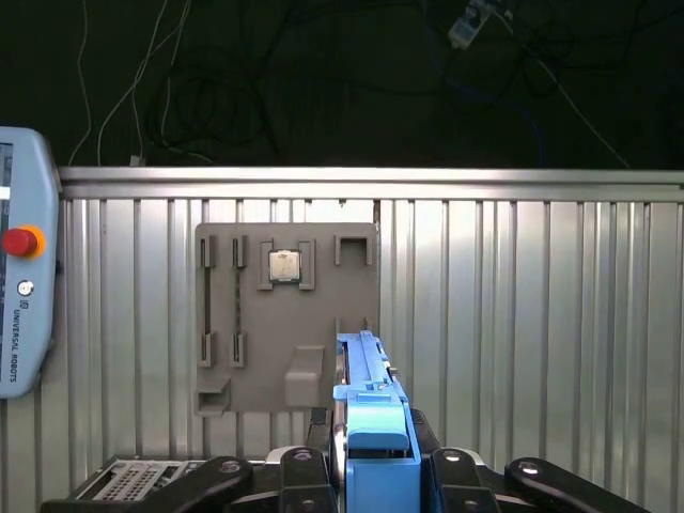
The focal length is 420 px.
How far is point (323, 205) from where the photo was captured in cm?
48.8

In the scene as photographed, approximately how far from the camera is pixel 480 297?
0.492 metres

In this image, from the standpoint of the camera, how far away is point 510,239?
49.1 cm

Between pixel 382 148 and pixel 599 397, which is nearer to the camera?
pixel 599 397

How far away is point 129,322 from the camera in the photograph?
19.21 inches

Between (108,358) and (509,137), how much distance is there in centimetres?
125.6

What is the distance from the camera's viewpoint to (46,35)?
1.292 metres

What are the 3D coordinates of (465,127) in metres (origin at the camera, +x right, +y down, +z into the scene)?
(0.385, -0.420, 1.314)

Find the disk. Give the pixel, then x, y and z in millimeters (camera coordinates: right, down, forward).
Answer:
(368, 395), at (8, 43, 137)

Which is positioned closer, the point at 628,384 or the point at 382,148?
the point at 628,384

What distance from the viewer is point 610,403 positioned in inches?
19.50

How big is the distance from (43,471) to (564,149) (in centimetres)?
147.2

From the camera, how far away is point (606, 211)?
1.615 feet

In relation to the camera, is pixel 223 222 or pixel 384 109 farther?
pixel 384 109

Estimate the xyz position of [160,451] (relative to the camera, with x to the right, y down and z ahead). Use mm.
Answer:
(-213, 222, 492)

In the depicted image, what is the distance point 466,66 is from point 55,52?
1.276 m

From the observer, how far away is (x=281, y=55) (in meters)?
1.292

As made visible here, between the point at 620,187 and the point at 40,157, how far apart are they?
65.4 cm
